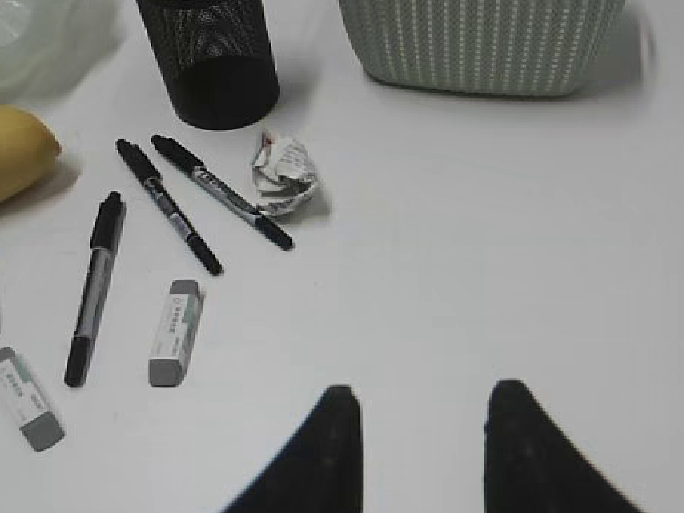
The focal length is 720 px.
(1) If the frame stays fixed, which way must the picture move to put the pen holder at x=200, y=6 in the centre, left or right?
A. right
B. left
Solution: A. right
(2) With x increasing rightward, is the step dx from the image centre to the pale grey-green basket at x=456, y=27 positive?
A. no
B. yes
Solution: B. yes
